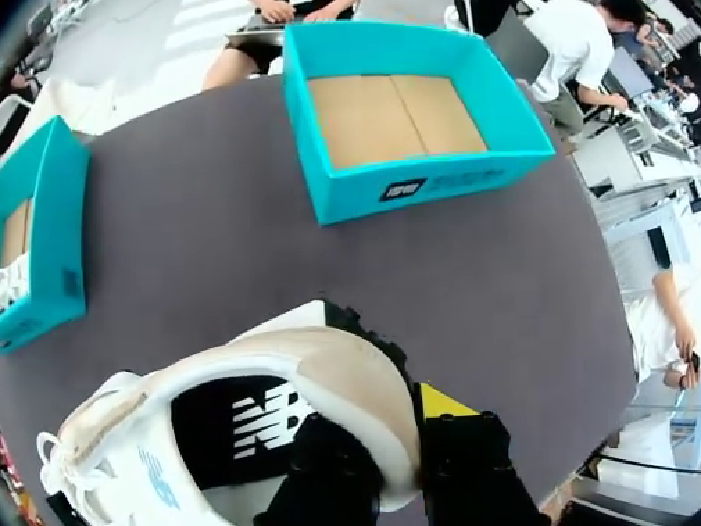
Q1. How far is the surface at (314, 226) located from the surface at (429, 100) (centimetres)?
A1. Somewhere around 35.3 cm.

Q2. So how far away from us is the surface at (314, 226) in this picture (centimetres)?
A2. 40.8 cm or so.

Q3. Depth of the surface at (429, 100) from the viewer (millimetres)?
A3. About 505 mm from the camera.

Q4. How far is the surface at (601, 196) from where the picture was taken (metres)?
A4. The depth is 1.693 m.

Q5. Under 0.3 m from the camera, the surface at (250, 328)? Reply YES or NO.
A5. NO

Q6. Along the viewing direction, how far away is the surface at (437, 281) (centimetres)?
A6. 42.3 cm, roughly.

